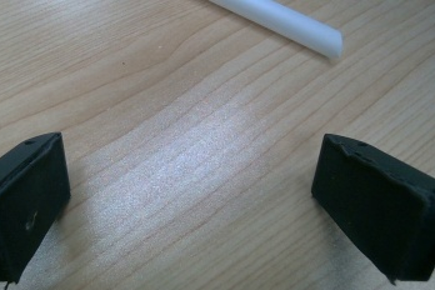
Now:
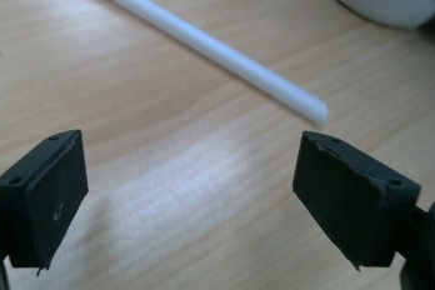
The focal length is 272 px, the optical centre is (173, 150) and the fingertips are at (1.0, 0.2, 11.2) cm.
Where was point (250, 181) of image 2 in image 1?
[252, 131]
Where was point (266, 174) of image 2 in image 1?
[271, 122]
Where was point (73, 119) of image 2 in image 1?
[34, 79]
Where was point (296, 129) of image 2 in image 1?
[305, 65]
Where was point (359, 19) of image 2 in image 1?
out of view
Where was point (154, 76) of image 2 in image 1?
[129, 20]
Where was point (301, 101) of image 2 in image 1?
[309, 33]
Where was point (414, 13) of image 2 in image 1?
out of view
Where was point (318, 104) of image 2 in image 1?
[330, 34]
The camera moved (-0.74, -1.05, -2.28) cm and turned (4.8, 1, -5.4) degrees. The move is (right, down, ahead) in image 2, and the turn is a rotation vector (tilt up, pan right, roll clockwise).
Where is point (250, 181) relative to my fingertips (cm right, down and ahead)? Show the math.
Match in image 1: (252, 131)
Lens distortion: small
Without the rotation = (252, 131) rotated by (-4.8, -1, 5.4) degrees = (247, 161)
Shift in y = 161 - 181 = -20 px
Pixels from centre = 161 - 150 = 11 px
Depth = (focal length * move down - pixels from centre * move ahead) / shift = (272 * (-1.05) - 11 * (-2.28)) / (-20) = (-285.6 - (-25.08)) / (-20) = -260.52 / (-20) = 13.0 cm
Right of the camera = (x - centre x) * depth / focal length = (250 - 173) * 13.0 / 272 = 3.7 cm
Down from the camera = (y - centre y) * depth / focal length = (181 - 150) * 13.0 / 272 = 1.5 cm
Offset = (right, down, depth) - fingertips = (3.7, 1.5, 13.0) - (1.0, 0.2, 11.2) = (2.7, 1.3, 1.8) cm
Would the fingertips close on that exact spot? no
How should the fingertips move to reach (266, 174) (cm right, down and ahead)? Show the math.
Match in image 1: (271, 122)
Lens distortion: small
Without the rotation = (271, 122) rotated by (-4.8, -1, 5.4) degrees = (266, 154)
Shift in y = 154 - 174 = -20 px
Pixels from centre = 154 - 150 = 4 px
Depth = (focal length * move down - pixels from centre * move ahead) / shift = (272 * (-1.05) - 4 * (-2.28)) / (-20) = (-285.6 - (-9.12)) / (-20) = -276.48 / (-20) = 13.8 cm
Right of the camera = (x - centre x) * depth / focal length = (266 - 173) * 13.8 / 272 = 4.7 cm
Down from the camera = (y - centre y) * depth / focal length = (174 - 150) * 13.8 / 272 = 1.2 cm
Offset = (right, down, depth) - fingertips = (4.7, 1.2, 13.8) - (1.0, 0.2, 11.2) = (3.7, 1.0, 2.6) cm
Would the fingertips close on that exact spot? no
